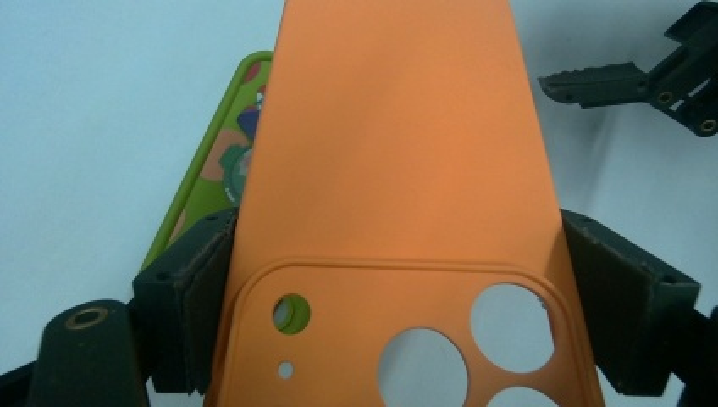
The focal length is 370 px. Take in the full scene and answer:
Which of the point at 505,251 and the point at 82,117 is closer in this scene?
the point at 505,251

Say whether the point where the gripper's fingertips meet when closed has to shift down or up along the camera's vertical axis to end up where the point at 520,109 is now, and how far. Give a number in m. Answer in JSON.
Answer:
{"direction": "up", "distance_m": 0.030}

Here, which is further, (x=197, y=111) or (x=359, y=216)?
(x=197, y=111)

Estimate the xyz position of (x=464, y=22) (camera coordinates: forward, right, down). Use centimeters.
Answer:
(10.1, 2.9, -5.0)

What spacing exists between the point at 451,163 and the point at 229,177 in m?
0.13

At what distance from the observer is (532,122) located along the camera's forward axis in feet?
0.28

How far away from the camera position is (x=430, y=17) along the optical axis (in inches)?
3.99

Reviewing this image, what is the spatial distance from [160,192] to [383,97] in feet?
0.48

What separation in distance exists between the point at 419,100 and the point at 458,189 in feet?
0.08

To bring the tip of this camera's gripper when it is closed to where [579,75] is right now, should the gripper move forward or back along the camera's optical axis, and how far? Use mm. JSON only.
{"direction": "forward", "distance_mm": 52}

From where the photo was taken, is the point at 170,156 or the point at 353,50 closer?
the point at 353,50

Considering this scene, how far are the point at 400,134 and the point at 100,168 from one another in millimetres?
178

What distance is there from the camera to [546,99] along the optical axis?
0.23m

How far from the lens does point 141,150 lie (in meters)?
0.19

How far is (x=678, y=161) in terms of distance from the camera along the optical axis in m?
0.21

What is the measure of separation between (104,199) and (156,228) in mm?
32

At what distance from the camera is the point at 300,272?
0.231 ft

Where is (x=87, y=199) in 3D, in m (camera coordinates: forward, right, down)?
(0.182, -0.136, -0.002)

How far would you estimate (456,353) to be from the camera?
0.545ft

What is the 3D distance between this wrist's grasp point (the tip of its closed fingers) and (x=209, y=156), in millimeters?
113

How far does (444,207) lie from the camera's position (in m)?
0.08

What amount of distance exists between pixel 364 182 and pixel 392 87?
0.089 feet

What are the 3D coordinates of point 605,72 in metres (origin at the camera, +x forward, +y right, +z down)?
(0.163, 0.110, -0.059)

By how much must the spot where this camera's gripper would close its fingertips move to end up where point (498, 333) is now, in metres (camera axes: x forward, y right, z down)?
(0.057, 0.055, 0.053)

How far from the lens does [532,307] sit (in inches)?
6.93

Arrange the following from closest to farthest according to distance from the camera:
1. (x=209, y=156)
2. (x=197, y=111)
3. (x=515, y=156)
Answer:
(x=515, y=156) → (x=209, y=156) → (x=197, y=111)

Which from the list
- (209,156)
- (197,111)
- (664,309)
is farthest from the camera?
(197,111)
